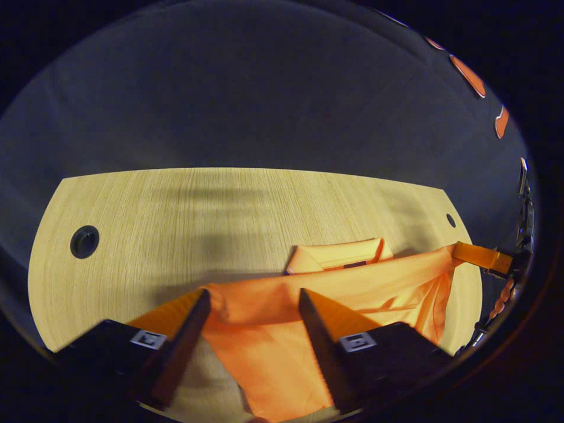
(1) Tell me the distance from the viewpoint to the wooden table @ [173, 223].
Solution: approximately 21.4 cm
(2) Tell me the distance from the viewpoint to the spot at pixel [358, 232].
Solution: approximately 28.2 cm
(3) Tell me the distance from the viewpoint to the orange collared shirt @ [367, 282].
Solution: approximately 20.0 cm
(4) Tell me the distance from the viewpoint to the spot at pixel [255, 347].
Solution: approximately 13.3 cm
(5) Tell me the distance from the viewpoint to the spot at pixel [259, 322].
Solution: approximately 14.9 cm
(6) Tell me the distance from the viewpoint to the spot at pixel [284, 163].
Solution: approximately 30.8 cm
